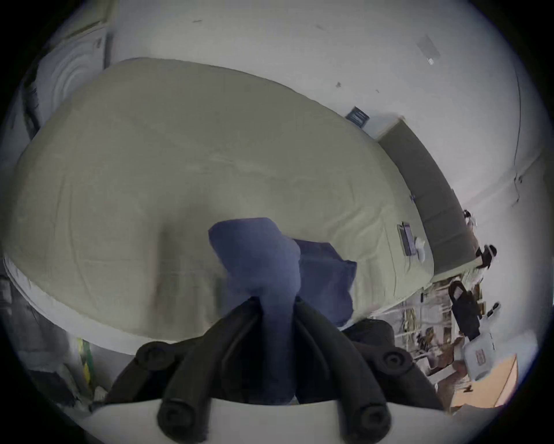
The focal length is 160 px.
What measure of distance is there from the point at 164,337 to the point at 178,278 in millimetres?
96

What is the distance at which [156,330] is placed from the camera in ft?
0.52

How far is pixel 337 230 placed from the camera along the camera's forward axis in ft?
1.31

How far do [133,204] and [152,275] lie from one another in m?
0.13

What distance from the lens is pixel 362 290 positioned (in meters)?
0.36

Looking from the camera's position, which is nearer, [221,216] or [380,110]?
[221,216]

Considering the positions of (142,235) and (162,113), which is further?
(162,113)

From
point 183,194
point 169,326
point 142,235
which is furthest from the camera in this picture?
point 183,194

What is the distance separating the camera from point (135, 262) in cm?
18.5

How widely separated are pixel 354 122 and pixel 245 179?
119.3 centimetres

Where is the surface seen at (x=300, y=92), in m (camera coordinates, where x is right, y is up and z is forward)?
(0.151, 0.849, 0.844)

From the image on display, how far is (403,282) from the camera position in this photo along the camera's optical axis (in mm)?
468

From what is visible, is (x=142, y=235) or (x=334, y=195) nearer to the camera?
(x=142, y=235)

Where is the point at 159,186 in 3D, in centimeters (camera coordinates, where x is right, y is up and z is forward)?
(-21.5, 6.5, 24.3)

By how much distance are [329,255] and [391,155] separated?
1119 millimetres

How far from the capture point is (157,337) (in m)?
0.15

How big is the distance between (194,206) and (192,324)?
19.2 cm

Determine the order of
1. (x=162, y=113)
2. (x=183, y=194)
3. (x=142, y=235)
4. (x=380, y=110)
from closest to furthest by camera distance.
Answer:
1. (x=142, y=235)
2. (x=183, y=194)
3. (x=162, y=113)
4. (x=380, y=110)

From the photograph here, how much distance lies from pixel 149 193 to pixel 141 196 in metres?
0.02

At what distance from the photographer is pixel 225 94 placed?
45.7cm

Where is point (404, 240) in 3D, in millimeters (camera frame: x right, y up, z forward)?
(555, -77, 577)

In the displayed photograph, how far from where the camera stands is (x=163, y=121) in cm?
29.5

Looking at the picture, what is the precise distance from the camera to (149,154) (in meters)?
0.25
